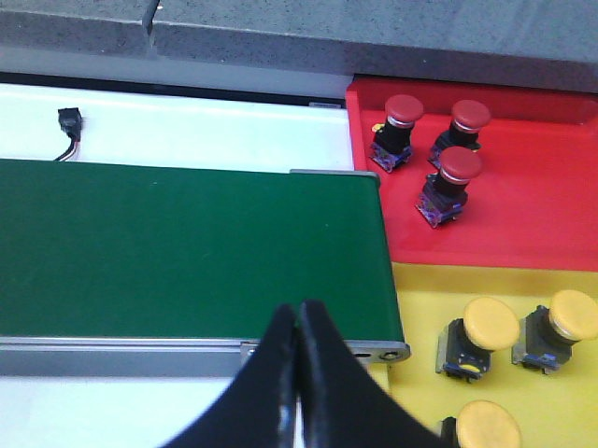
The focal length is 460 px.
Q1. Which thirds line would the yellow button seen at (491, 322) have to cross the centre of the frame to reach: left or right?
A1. left

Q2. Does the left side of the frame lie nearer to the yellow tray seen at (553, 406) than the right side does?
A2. no

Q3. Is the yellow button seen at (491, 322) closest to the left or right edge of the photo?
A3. right

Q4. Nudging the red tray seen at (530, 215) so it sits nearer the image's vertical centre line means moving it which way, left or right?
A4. left

